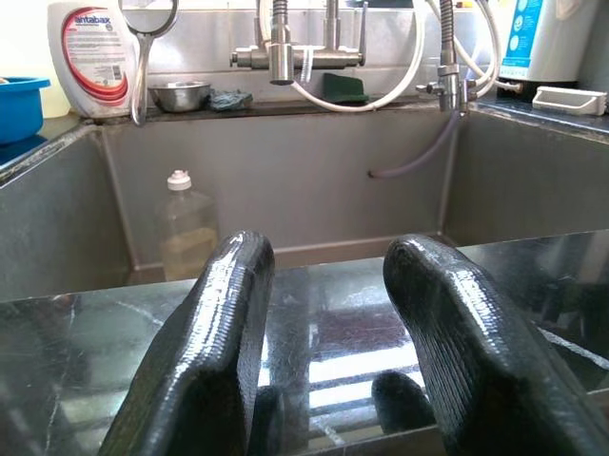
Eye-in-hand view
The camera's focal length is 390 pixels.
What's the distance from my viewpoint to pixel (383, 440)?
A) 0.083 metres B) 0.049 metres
A
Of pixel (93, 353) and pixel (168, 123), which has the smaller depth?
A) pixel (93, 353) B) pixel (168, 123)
A
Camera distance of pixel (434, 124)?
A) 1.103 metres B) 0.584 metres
B
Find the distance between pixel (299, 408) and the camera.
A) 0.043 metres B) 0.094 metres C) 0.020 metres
B
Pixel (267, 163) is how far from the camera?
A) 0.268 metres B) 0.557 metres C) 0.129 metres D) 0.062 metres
B
